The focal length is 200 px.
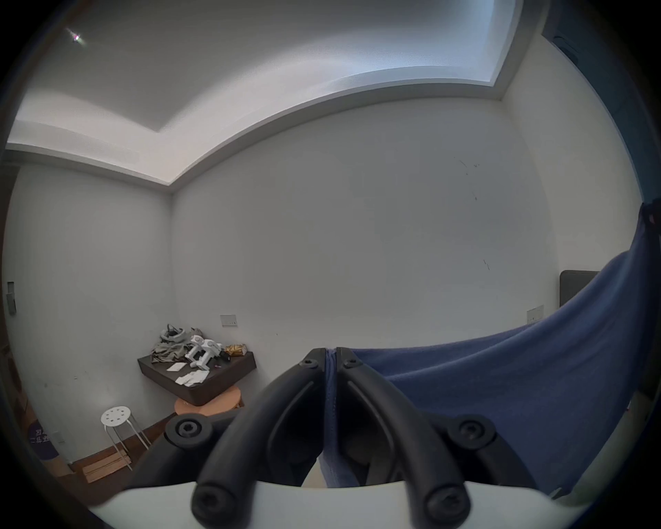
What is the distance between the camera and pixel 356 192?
1091mm

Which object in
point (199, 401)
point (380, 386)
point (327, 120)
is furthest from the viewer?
point (327, 120)

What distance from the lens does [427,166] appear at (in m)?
0.974

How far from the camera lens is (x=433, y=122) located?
941 millimetres

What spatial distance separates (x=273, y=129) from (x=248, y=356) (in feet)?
5.485

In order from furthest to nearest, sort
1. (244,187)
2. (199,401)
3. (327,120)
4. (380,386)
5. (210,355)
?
1. (244,187)
2. (327,120)
3. (210,355)
4. (199,401)
5. (380,386)

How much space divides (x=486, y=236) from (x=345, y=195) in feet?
2.896

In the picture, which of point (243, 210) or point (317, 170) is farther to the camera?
point (243, 210)

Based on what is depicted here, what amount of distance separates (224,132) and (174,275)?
56.37 inches

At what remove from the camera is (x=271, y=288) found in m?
1.246

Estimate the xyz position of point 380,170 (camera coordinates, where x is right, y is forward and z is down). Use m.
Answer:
(0.296, 1.050, -0.561)

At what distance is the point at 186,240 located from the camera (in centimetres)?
148.9

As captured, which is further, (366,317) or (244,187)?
(244,187)

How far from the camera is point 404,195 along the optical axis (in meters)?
1.017

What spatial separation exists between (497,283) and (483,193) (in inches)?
21.41

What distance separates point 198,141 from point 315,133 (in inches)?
46.64

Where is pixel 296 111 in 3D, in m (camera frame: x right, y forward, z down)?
(-0.232, 1.043, -1.040)

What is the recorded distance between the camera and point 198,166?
1.327m

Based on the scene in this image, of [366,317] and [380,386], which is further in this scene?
[366,317]

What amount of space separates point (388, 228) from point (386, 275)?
10.44 inches

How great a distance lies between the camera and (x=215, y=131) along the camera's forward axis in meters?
1.326

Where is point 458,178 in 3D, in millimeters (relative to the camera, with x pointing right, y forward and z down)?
(755, 926, -516)

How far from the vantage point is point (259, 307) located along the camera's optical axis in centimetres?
127.5
